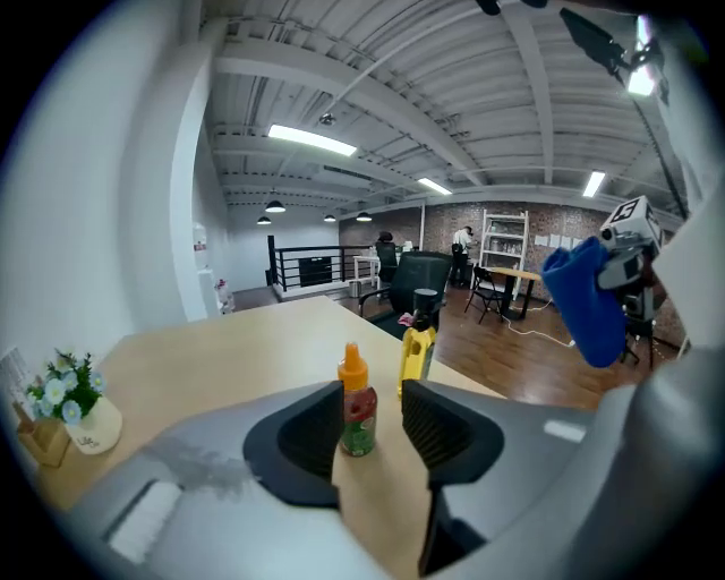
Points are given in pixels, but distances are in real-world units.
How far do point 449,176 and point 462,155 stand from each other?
703 millimetres

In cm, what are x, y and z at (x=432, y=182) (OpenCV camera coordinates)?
(139.1, -227.6, 306.4)

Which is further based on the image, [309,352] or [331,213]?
[331,213]

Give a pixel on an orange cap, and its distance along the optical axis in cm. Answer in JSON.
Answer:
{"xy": [354, 369], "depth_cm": 16.4}

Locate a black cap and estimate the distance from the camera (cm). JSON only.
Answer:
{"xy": [424, 301], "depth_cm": 24.1}

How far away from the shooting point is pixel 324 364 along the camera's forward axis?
15.45 inches

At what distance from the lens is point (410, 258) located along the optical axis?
55.62 inches

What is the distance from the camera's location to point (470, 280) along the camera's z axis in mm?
3914

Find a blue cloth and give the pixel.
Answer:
[588, 300]

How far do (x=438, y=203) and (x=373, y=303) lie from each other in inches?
147.45

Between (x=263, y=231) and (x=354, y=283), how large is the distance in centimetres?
418.8

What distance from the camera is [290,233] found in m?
5.56

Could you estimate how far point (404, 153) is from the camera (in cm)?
287.5

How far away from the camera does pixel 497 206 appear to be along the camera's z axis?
3311 mm

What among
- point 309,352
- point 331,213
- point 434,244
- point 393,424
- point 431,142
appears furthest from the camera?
point 331,213

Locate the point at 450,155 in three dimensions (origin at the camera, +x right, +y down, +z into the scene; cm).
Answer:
(141.3, -227.3, 221.7)

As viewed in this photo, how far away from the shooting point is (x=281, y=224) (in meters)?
5.34

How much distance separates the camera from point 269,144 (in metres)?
2.17

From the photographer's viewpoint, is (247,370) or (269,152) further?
(269,152)

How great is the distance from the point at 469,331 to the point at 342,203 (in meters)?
5.66
